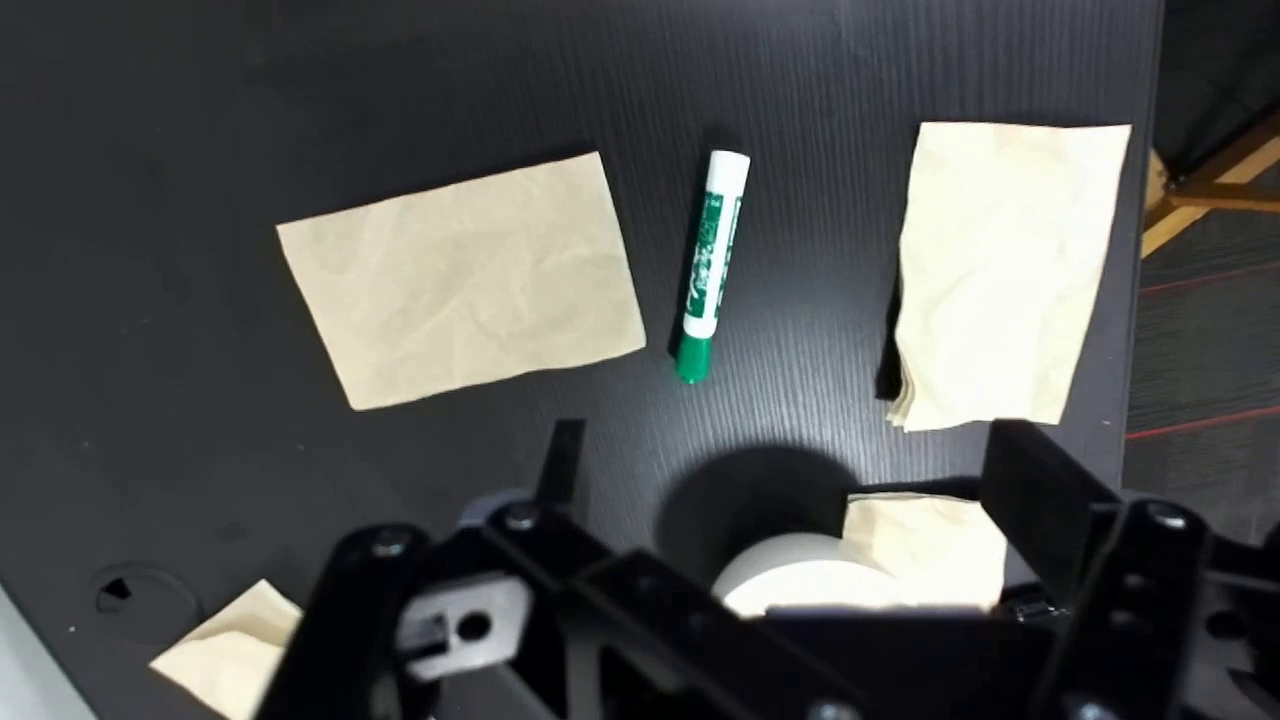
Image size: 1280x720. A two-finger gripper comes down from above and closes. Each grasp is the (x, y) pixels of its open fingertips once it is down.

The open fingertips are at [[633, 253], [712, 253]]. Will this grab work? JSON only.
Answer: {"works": false, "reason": "finger_hits_object"}

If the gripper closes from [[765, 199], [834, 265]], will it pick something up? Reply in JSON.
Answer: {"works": false, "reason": "misses"}

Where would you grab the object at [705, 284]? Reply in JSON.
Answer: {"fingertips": [[670, 265], [744, 274]]}

